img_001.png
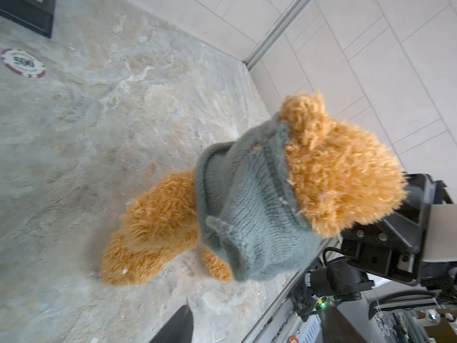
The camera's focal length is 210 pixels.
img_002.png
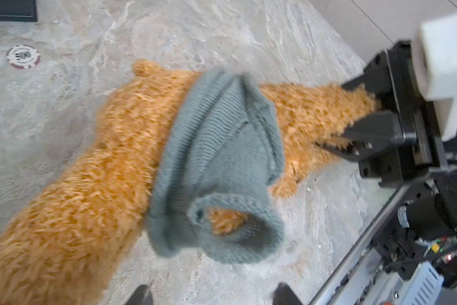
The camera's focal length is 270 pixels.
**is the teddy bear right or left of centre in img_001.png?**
right

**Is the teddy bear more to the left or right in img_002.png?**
left

